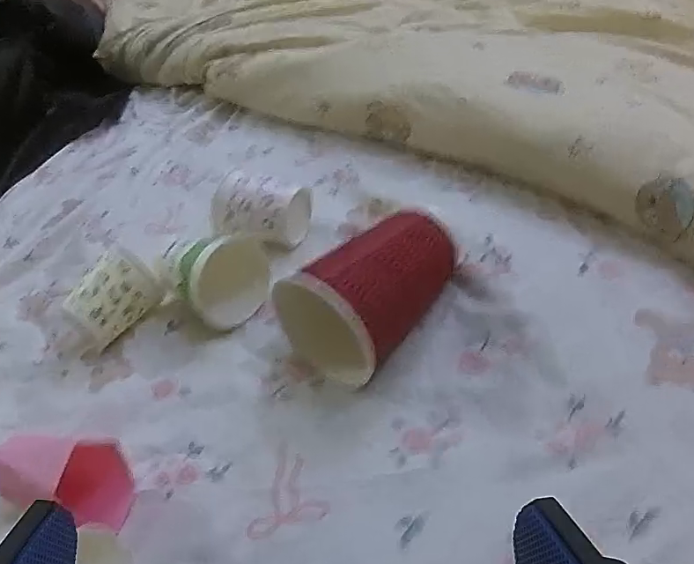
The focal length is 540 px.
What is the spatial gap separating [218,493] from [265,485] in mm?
31

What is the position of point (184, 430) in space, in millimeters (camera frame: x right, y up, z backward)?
(-113, -102, -357)

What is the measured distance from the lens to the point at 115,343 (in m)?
0.437

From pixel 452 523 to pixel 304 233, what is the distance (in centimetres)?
30.2

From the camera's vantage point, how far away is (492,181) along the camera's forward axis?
19.00 inches

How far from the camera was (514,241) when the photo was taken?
412mm

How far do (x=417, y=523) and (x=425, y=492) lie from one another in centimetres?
2.0

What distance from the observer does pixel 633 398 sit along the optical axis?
297 mm

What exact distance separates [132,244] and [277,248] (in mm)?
164

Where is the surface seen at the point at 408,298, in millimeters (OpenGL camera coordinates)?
(40, -10, -356)

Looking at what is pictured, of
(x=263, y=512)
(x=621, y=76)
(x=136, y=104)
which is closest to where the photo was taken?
(x=263, y=512)

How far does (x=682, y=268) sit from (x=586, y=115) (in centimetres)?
14.6

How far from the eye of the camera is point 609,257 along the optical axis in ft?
1.250

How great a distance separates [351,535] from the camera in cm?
28.0

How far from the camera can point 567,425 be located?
0.987 ft

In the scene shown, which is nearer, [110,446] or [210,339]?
[110,446]

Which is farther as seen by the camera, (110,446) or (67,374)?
(67,374)

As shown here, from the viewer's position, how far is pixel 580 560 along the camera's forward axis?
0.084 meters

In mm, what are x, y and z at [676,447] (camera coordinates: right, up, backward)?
(197, -89, -266)

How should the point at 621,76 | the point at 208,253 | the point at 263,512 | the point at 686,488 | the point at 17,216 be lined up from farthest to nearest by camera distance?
the point at 17,216 > the point at 621,76 > the point at 208,253 > the point at 263,512 > the point at 686,488

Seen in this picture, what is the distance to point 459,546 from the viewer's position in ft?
0.865

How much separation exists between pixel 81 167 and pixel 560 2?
707 mm

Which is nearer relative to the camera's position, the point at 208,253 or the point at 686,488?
the point at 686,488
